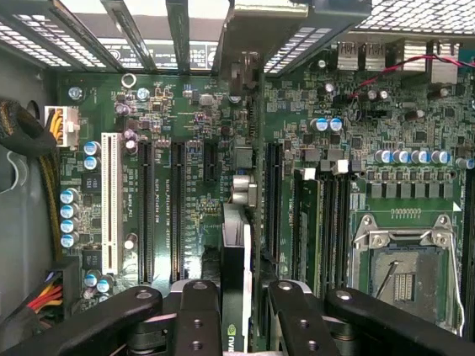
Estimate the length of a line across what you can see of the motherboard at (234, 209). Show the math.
Physical size ≈ 27.3 cm
Edges: (61, 215), (467, 201)
Size in the image = √((467 - 61)² + (215 - 201)²) = 406 px
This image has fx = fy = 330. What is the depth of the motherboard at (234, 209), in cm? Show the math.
Depth = focal length × physical size / size in the image = 330 × 27.3 / 406 = 22.2 cm
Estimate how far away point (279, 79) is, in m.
0.217
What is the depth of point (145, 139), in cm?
21.1
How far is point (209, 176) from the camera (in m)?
0.209
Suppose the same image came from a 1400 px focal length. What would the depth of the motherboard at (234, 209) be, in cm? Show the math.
Depth = focal length × physical size / size in the image = 1400 × 27.3 / 406 = 94.1 cm
